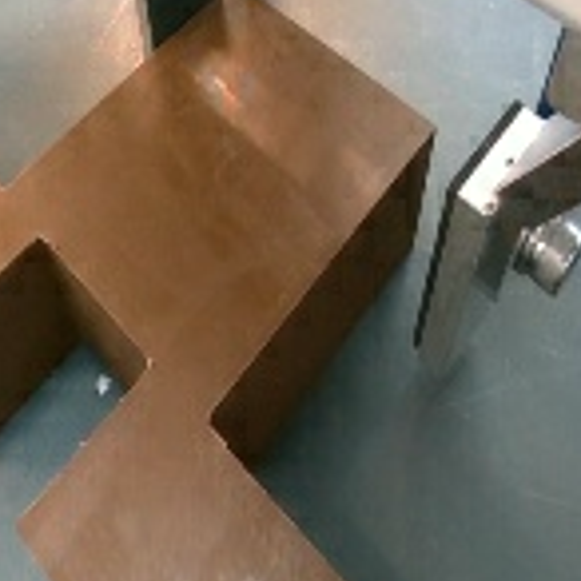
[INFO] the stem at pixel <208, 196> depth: 12.6 cm
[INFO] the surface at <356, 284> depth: 13.5 cm
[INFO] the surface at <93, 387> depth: 14.2 cm
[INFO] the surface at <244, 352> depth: 11.1 cm
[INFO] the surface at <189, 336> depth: 11.2 cm
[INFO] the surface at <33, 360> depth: 13.6 cm
